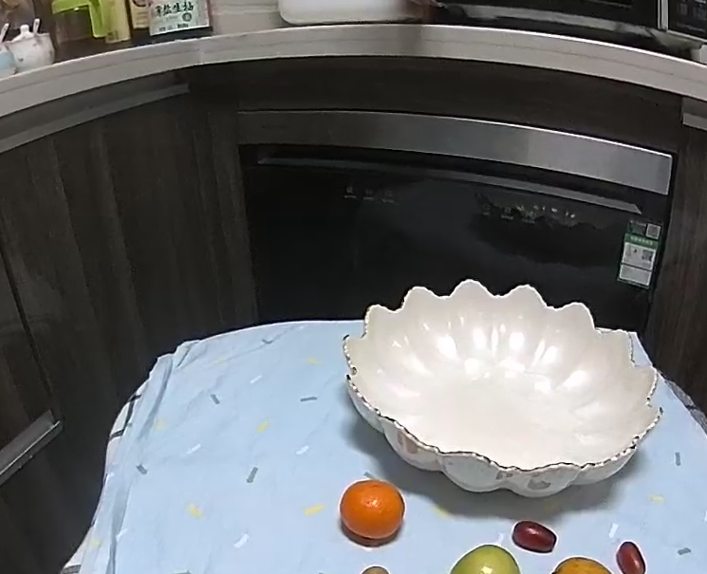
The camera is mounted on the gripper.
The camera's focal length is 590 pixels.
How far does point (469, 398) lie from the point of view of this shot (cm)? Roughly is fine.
55
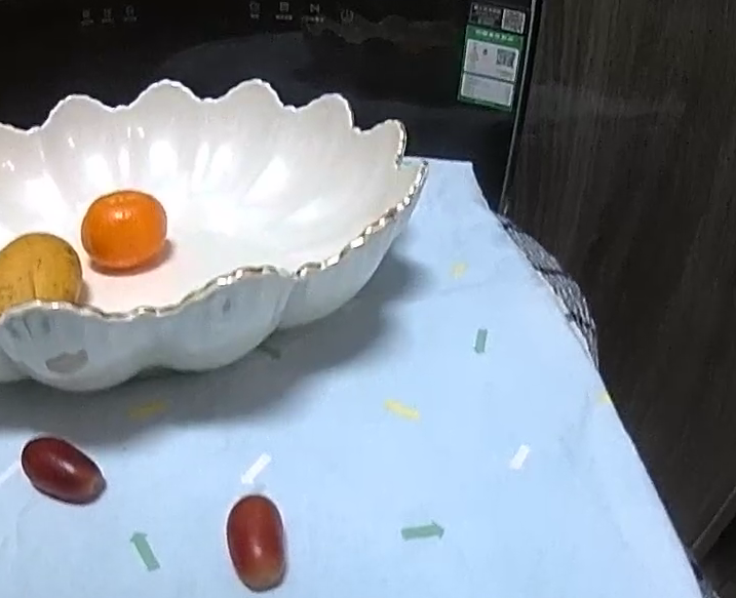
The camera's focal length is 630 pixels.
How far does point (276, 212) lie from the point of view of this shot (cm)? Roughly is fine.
37
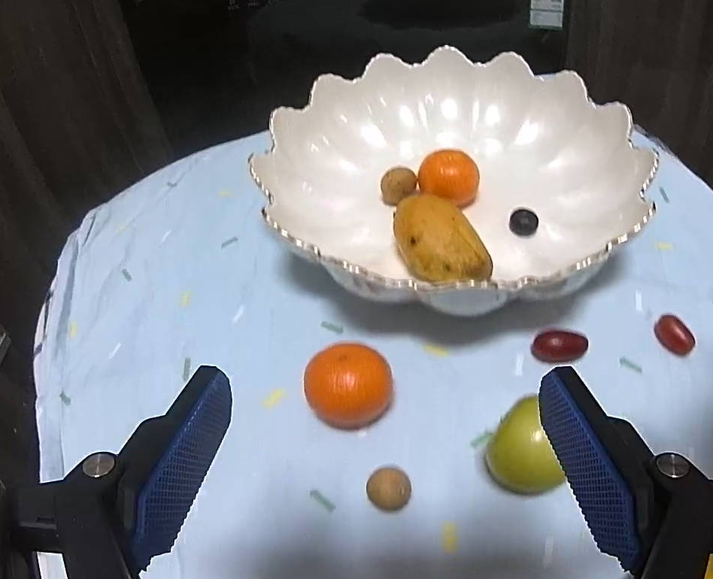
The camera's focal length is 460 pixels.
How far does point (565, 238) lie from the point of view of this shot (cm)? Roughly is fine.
30
